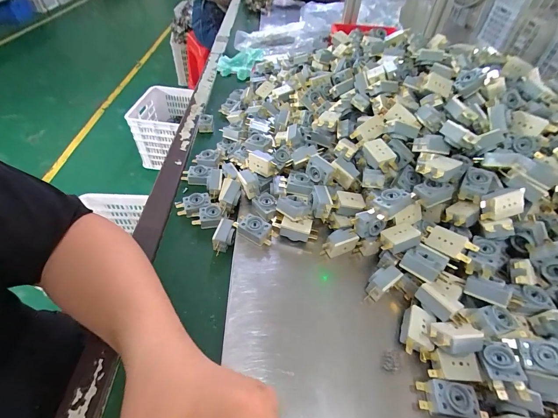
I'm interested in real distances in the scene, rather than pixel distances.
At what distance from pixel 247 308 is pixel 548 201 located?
1.215 feet

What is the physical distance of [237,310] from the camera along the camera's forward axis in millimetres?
300

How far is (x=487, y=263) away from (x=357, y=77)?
0.346 meters

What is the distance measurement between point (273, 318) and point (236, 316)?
1.52 inches

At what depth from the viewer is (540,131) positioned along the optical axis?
0.363m

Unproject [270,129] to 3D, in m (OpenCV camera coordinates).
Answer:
(-0.015, -0.141, 0.502)

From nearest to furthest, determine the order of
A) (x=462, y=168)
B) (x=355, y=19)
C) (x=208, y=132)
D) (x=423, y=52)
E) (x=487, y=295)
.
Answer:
(x=487, y=295) < (x=462, y=168) < (x=423, y=52) < (x=208, y=132) < (x=355, y=19)

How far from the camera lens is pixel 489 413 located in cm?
25.4

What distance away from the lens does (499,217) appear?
0.312 m

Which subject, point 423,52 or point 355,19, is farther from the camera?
point 355,19

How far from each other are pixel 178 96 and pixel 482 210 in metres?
1.751

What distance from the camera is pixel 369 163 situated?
1.258 ft

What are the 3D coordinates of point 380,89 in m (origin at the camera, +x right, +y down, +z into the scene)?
(0.155, -0.183, 0.435)

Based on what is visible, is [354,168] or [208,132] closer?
[354,168]

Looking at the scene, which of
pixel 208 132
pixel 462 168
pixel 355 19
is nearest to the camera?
pixel 462 168

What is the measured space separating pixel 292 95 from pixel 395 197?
30.5 centimetres

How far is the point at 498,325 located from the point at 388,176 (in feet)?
0.668

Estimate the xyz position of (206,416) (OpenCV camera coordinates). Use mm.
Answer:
(-37, 107, 146)

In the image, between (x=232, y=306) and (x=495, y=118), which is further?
(x=495, y=118)

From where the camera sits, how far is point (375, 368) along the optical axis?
0.915 feet

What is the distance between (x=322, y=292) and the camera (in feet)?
1.078

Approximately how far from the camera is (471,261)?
0.305 metres

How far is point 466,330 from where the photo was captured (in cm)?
26.5
